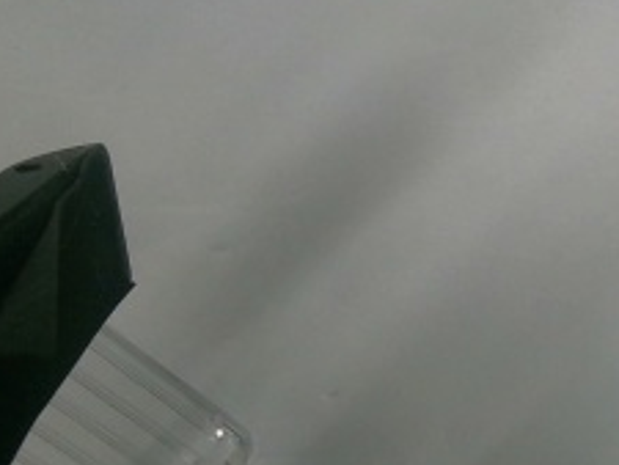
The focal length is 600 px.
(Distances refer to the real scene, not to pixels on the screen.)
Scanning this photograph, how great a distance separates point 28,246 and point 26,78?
0.106 m

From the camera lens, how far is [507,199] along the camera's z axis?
16.9 cm

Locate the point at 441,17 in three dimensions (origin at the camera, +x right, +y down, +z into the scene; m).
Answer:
(0.036, -0.058, 0.156)

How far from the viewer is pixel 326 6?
156 millimetres

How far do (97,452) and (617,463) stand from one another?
0.543ft

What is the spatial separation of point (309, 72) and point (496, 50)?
0.171 ft

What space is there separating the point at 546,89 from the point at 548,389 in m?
0.095

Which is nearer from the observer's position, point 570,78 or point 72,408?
point 570,78

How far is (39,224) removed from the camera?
0.074 metres

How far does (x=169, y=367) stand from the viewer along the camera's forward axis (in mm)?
182

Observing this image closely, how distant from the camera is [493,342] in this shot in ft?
0.594

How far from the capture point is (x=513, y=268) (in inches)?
6.88

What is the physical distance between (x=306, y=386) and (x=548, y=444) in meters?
0.082

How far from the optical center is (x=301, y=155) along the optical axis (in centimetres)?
16.6

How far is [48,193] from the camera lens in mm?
77

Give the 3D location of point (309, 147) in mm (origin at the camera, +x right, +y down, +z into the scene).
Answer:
(1, -24, 166)

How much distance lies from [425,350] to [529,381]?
36 mm

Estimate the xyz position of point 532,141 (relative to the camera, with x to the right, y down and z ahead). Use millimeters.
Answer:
(65, -26, 165)

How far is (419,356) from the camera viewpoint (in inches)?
7.17

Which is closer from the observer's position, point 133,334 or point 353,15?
point 353,15
